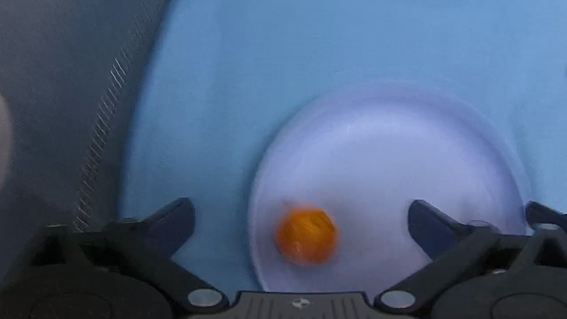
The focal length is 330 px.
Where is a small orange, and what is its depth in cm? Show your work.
Pixel: (307, 237)
Endpoints: (276, 236), (337, 236)
Span in pixels = 337 - 276 = 61 px
True span ≈ 3.7 cm
Distance = focal length * true span / span in pixels = 330 * 3.7 / 61 = 20.0 cm
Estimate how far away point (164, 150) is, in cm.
23.4
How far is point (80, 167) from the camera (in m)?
0.183
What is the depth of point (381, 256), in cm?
20.7
